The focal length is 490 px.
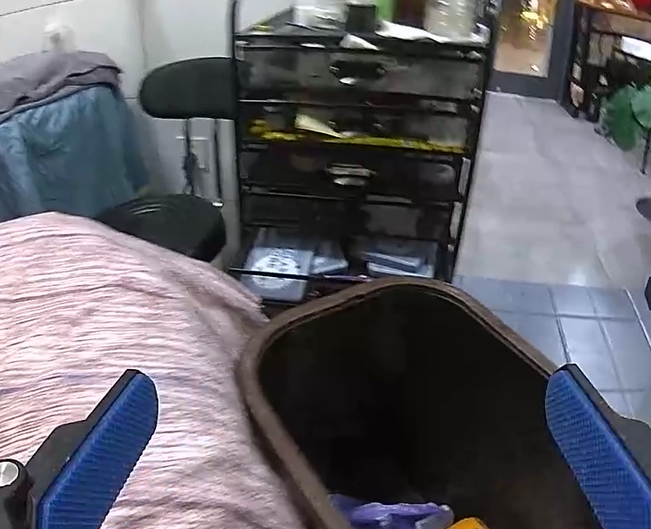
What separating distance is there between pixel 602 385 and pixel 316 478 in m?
1.14

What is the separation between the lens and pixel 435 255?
0.77 metres

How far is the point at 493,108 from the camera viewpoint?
338.8 centimetres

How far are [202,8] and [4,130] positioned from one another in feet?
1.85

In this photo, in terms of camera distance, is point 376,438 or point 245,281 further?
point 245,281

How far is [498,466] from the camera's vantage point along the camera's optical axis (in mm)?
407

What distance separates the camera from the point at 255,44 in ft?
1.94

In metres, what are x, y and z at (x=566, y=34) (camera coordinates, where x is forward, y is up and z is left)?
(3.373, 1.907, -2.003)

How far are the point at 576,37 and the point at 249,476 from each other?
421.1cm

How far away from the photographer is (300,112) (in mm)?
639

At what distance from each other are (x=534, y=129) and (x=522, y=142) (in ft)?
1.11

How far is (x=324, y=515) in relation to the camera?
0.25 meters

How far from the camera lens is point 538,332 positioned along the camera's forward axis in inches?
51.46

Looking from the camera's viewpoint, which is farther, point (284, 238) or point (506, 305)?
point (506, 305)

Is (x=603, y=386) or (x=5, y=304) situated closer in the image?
(x=5, y=304)

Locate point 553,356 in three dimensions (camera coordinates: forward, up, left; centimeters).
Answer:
(121.7, -26.2, -62.2)

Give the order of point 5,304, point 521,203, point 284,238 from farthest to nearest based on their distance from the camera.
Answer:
point 521,203
point 284,238
point 5,304

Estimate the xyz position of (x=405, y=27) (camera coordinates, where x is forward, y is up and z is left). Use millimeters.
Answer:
(594, 319, -105)

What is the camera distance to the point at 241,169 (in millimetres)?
708

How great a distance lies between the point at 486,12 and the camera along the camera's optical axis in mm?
538

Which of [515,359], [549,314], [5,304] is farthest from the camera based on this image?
[549,314]

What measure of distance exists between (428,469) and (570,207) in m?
1.98

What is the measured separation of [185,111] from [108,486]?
0.98m
